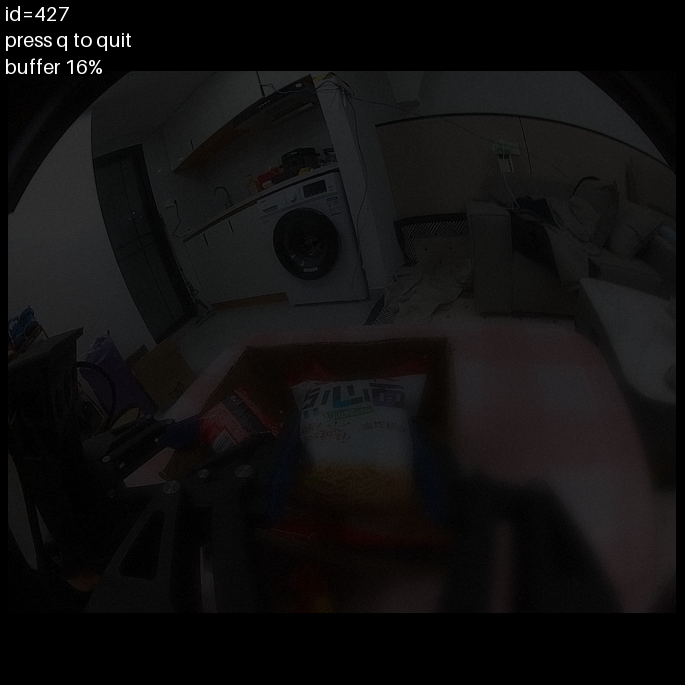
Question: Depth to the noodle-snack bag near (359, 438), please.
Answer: around 98 mm

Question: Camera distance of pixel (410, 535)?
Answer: around 93 mm

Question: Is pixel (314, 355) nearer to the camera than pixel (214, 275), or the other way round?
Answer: pixel (314, 355)

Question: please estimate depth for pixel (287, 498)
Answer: around 78 mm

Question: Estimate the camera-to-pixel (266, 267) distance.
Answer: around 2031 mm

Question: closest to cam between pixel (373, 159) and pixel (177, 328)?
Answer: pixel (373, 159)

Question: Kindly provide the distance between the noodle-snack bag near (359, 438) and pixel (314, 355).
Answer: around 167 mm

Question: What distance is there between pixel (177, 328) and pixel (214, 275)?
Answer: around 752 mm

